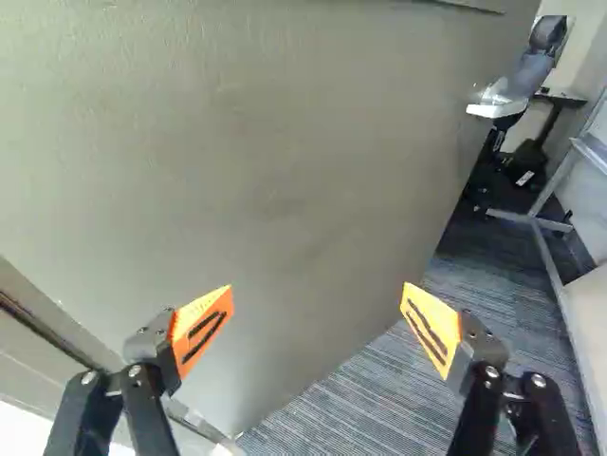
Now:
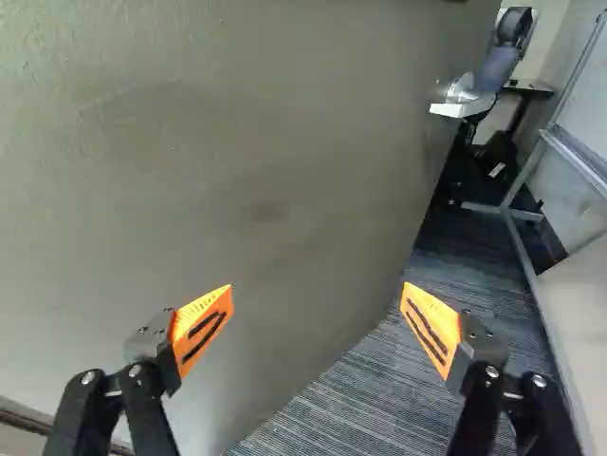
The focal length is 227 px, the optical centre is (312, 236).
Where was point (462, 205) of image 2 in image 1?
[488, 212]
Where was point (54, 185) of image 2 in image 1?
[175, 155]
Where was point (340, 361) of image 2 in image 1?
[359, 355]
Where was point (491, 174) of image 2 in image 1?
[519, 182]
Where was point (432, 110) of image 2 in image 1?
[468, 110]
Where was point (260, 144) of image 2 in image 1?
[322, 134]
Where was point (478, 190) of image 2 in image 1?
[505, 198]
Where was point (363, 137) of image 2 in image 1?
[405, 133]
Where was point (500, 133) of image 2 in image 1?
[529, 141]
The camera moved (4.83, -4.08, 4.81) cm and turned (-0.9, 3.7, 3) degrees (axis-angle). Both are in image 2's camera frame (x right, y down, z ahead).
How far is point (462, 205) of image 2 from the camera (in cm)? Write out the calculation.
In image 1: (488, 212)
Lens distortion: small
Corrected for the turn = (488, 212) rotated by (0.9, -3.7, -3) degrees = (464, 201)
Disparity in y = 201 - 205 = -4 px, too small to triangulate
Estimated depth ≈ 175.1 cm
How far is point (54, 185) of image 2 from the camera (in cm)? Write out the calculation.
In image 1: (175, 155)
Lens distortion: too large to triangulate
Estimated depth ≈ 18.4 cm
